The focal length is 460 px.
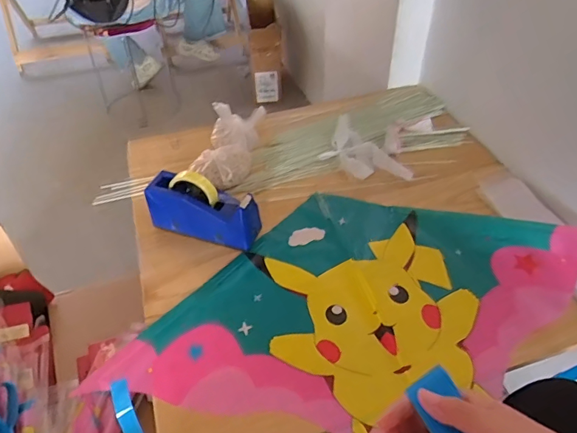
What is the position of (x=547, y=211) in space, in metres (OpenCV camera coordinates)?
(0.523, -0.009, 0.921)

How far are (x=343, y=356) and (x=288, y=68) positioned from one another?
86.03 inches

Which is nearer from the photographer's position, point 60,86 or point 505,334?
point 505,334

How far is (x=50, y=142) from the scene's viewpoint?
6.678ft

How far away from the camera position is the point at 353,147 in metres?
1.05

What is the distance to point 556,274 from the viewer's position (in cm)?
78.9

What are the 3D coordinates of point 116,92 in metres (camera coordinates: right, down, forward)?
(-0.865, -0.622, 2.293)

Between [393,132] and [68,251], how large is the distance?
1191mm

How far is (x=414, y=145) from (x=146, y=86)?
5.788ft

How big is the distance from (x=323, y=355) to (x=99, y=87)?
201.2cm

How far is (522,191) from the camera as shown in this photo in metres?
0.95

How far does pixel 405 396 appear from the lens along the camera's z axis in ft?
1.31

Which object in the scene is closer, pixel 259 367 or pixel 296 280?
pixel 259 367

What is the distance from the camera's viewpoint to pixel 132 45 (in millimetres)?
2261

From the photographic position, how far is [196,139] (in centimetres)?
116.2

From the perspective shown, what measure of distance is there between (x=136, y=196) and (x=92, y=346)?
0.33m

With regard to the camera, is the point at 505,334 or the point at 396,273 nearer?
the point at 505,334

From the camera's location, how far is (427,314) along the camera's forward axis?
75.2cm

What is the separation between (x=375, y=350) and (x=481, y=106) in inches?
30.97

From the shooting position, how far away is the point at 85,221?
1.68m

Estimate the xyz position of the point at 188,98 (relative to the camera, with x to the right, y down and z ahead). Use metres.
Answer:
(-0.588, -0.689, 2.673)

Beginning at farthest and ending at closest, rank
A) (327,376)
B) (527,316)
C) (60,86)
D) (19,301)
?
(60,86) → (19,301) → (527,316) → (327,376)

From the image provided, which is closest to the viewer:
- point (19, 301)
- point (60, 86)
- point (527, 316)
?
point (527, 316)
